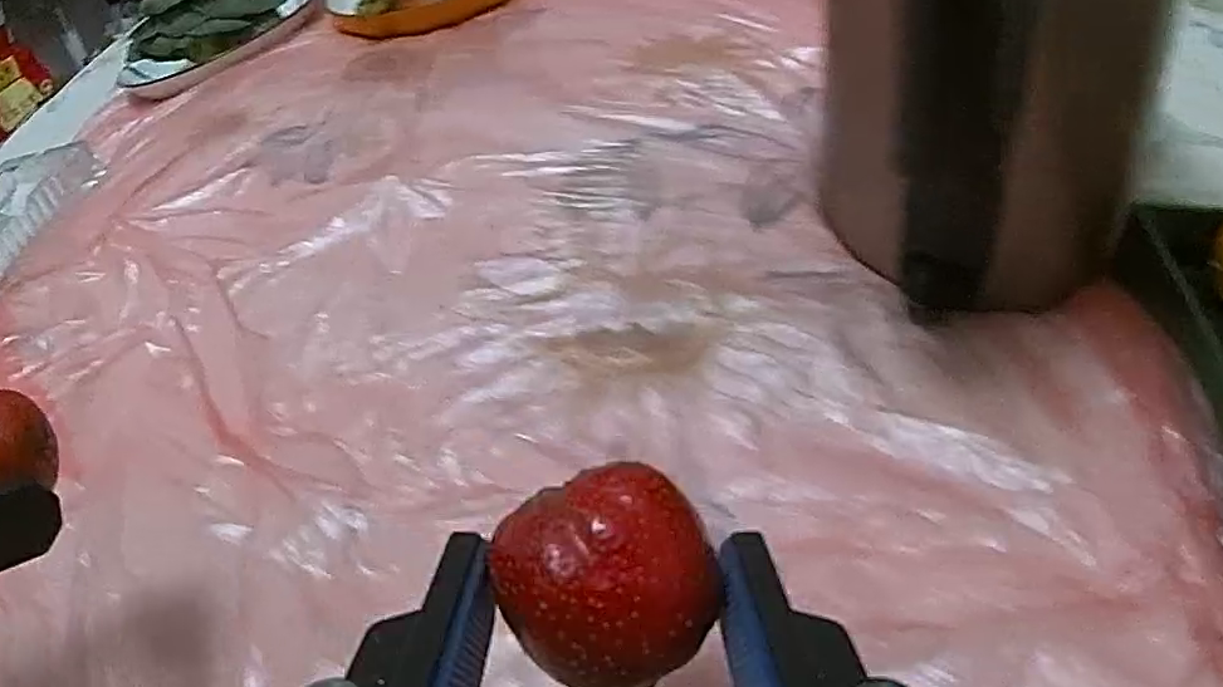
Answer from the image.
Operator: For a two-finger grasp, how wide is the big strawberry near 608,588?
Robot: around 3.0 cm
Operator: Please tell me the depth of the big strawberry near 608,588 as seen from the camera.
Robot: around 9.9 cm
